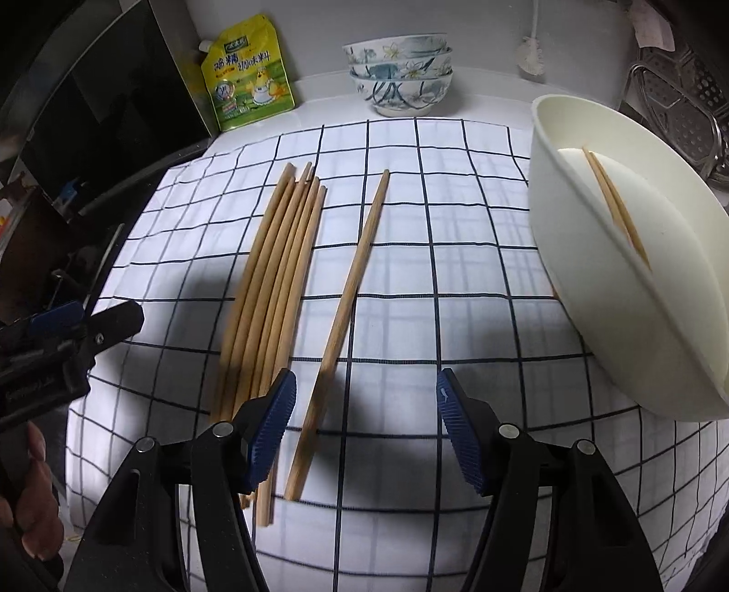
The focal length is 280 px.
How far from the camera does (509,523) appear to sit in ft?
0.137

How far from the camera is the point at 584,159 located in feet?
0.578

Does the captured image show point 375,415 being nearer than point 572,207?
No

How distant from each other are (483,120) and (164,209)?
0.387 m

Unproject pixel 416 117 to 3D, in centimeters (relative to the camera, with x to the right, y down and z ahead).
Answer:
(5.0, -19.2, 22.8)

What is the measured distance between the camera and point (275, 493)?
11.8 cm

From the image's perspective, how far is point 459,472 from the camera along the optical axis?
0.115 meters

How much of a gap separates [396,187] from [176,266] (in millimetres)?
198

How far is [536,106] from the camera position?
0.121 metres

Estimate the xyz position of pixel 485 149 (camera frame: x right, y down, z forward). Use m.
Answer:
(0.115, -0.155, 0.219)

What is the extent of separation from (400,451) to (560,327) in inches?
4.64

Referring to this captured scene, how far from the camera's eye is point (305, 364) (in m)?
0.150

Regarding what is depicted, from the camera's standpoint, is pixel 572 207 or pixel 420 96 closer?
pixel 572 207

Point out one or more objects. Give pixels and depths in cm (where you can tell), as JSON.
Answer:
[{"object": "yellow seasoning pouch", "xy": [248, 73]}, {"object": "metal rack", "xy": [674, 100]}, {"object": "cream bowl", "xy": [592, 296], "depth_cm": 10.2}, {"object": "white checked cloth", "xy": [455, 227], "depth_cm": 18.1}, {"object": "single chopstick", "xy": [351, 291], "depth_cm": 16.6}]

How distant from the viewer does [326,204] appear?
0.206 m

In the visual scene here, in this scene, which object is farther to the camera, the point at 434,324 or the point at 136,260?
the point at 136,260

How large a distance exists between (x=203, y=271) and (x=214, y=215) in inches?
2.59

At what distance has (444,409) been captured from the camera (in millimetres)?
107
